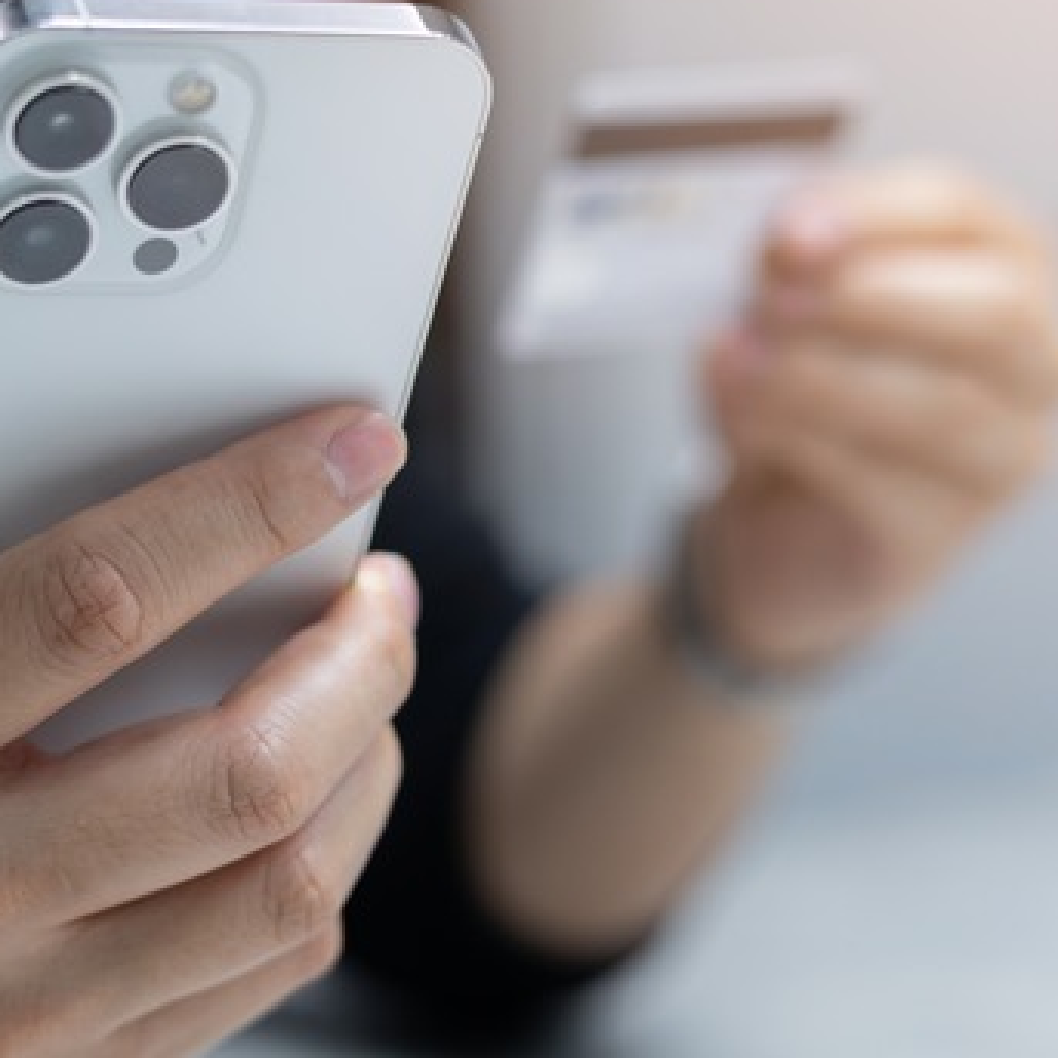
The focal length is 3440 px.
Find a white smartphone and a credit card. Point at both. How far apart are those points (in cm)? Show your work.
White smartphone: pixel (165, 282), depth ≈ 44.5 cm
Credit card: pixel (667, 202), depth ≈ 66.1 cm
Difference across the image ≈ 9.4 cm
Depth difference = 66.1 − 44.5 = 21.6 cm
Total distance = √(difference across the image² + depth difference²) = √(9.4² + 21.6²) = 23.6 cm
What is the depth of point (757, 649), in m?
0.697
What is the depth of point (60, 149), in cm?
43.0
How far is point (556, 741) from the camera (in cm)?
71.1
